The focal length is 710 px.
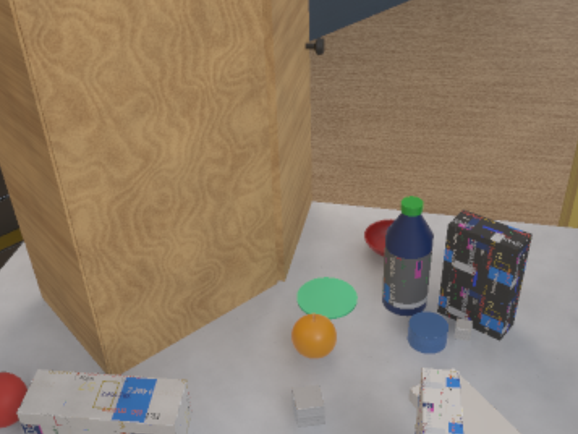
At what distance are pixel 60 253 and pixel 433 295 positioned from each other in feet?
1.85

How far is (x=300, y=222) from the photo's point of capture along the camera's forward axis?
1237mm

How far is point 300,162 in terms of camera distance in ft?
3.88

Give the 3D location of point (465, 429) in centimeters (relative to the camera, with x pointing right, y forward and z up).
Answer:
(21.2, 89.2, -25.9)

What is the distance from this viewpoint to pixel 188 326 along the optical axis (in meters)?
1.06

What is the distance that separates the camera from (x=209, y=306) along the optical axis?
106.9cm

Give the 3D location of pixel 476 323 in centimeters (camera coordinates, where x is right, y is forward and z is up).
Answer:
(26.6, 105.3, -15.2)

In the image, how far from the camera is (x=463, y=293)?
1.04 metres

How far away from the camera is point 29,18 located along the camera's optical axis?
695mm

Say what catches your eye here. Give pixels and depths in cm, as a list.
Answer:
- box [107,413]: 86.3 cm

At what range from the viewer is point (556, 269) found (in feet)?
3.82

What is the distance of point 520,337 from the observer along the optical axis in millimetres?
1048
